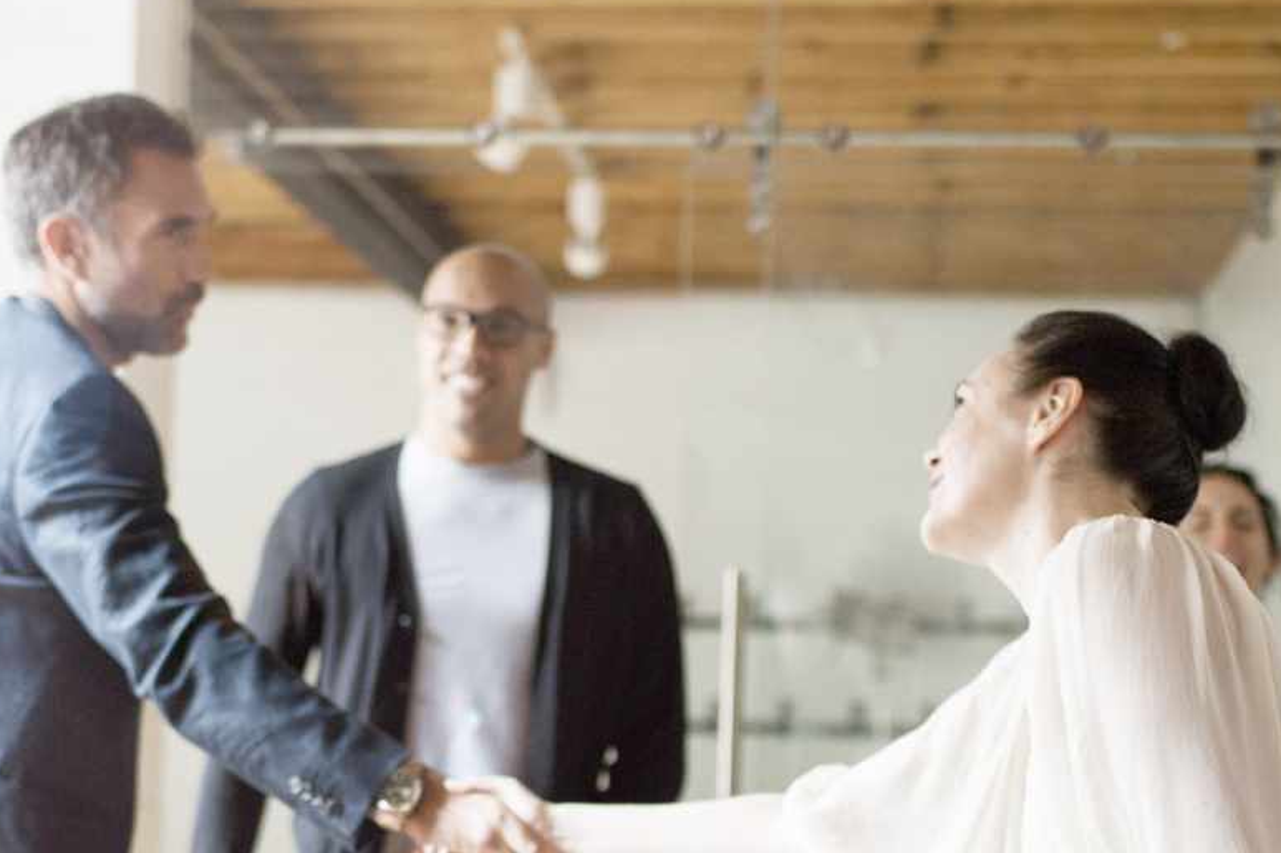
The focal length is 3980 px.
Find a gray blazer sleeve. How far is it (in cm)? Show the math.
Pixel: (181, 612)
Edges: (37, 421), (348, 825)
Size in pixels = √((348 − 37)² + (825 − 421)²) = 510 px
Physical size ≈ 48.3 cm
Distance = focal length × physical size ÷ size in pixels = 3980 × 48.3 ÷ 510 = 376.9 cm
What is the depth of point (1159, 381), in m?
3.137
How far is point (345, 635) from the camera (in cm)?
494.3
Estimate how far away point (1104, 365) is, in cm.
311.1
